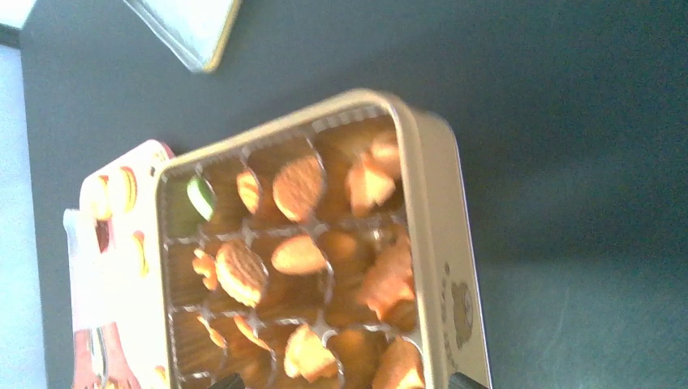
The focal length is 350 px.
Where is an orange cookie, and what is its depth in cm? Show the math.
Location: (297, 185)
Opposite edges: (297, 159), (297, 221)
Size in the image = 221 - 159 = 62 px
Real size ≈ 3.1 cm
Depth = focal length × real size / size in the image = 350 × 3.1 / 62 = 17.5 cm
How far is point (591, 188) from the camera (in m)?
0.132
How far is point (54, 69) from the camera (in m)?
0.526
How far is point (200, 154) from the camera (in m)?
0.188
